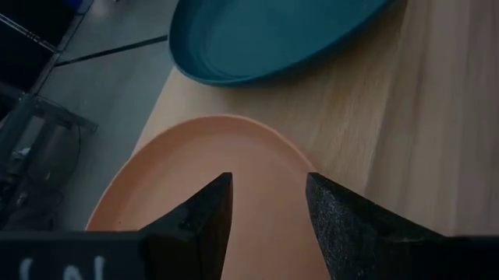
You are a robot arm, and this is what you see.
the orange plate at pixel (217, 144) lateral side relative to the gripper ... left
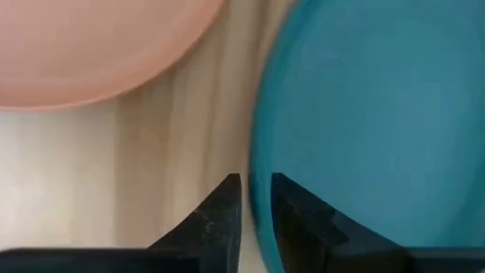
the orange plate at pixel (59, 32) lateral side relative to the gripper ... left
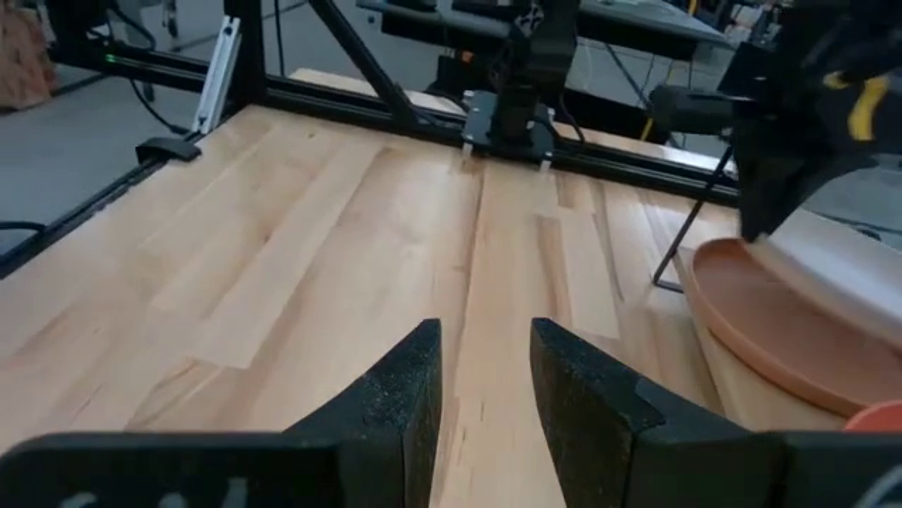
the orange plate at pixel (835, 366) lateral side relative to the gripper ... right
